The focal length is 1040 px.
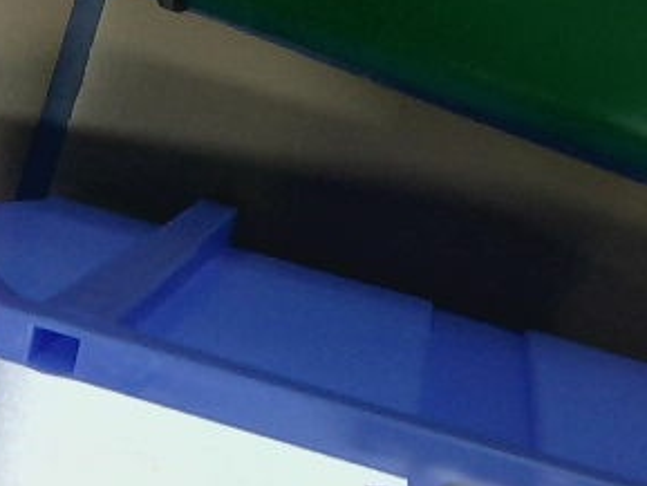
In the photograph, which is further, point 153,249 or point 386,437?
point 153,249

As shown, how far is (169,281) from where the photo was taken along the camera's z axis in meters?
0.280

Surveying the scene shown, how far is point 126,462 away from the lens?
1.150 feet

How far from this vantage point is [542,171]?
336 mm

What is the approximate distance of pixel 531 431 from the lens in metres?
0.258

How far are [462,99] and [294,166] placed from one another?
8.6 centimetres

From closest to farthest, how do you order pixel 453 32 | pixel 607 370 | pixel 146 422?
1. pixel 453 32
2. pixel 607 370
3. pixel 146 422

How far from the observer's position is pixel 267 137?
1.133 ft

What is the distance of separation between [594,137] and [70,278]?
14.1cm

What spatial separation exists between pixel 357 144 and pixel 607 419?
0.399ft

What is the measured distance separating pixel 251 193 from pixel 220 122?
0.026 metres

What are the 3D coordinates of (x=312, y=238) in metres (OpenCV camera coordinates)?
(-0.004, -0.002, 0.351)

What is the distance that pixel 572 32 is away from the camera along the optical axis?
10.49 inches

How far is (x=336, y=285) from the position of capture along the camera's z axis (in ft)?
1.105

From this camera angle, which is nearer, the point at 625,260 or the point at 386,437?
the point at 386,437

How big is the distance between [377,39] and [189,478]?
16.3 centimetres

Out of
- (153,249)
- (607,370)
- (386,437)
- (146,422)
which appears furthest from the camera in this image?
(146,422)

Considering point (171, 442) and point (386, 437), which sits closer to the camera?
point (386, 437)

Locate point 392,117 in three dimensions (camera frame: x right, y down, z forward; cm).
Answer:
(2.3, -4.1, 33.9)

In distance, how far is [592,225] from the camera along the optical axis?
33.8 cm

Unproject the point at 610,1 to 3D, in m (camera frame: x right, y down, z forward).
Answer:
(0.075, -0.063, 0.263)

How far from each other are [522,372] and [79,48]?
17.8 centimetres

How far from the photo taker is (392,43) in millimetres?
269
